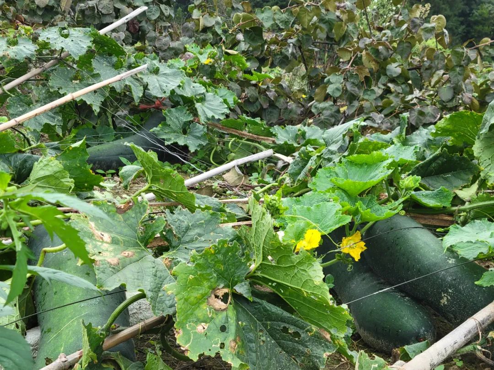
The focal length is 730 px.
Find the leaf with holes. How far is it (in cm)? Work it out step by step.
Pixel: (127, 252)
Edges: (94, 202), (170, 313)
Apparent size = √((170 - 94)² + (313 - 202)²) = 135 px
Physical size ≈ 30.0 cm
Depth = focal length · physical size / apparent size = 730 · 30.0 / 135 = 162.2 cm
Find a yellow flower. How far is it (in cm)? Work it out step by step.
Pixel: (353, 245)
Edges: (350, 236), (358, 259)
Apparent size = √((358 - 350)² + (259 - 236)²) = 24 px
Physical size ≈ 6.5 cm
Depth = focal length · physical size / apparent size = 730 · 6.5 / 24 = 197.7 cm
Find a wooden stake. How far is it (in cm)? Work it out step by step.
Pixel: (242, 133)
Edges: (207, 124), (275, 142)
Apparent size = √((275 - 207)² + (142 - 124)²) = 70 px
Physical size ≈ 30.6 cm
Depth = focal length · physical size / apparent size = 730 · 30.6 / 70 = 319.1 cm
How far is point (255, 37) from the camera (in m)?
3.793
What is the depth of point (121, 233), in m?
1.671
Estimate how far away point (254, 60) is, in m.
3.875
